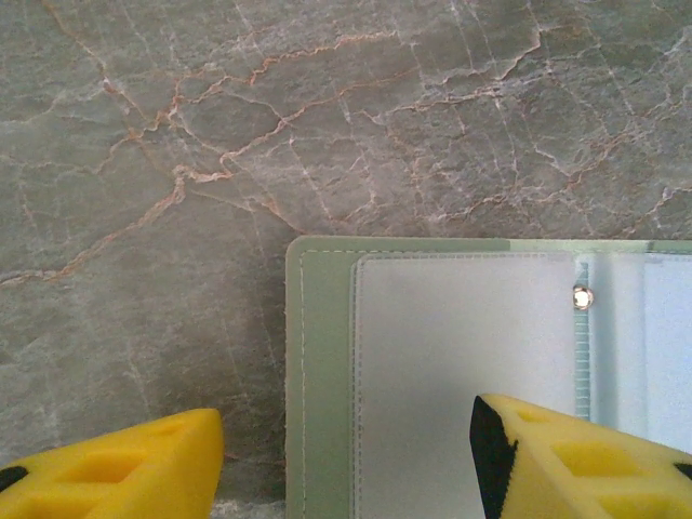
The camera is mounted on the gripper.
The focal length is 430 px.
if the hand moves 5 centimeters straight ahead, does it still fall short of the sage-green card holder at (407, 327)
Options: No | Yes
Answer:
No
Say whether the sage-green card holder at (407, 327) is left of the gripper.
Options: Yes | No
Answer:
No
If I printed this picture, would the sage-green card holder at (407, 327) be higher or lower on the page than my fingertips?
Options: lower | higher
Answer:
higher
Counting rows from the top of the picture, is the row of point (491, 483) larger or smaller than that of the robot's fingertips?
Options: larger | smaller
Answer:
larger
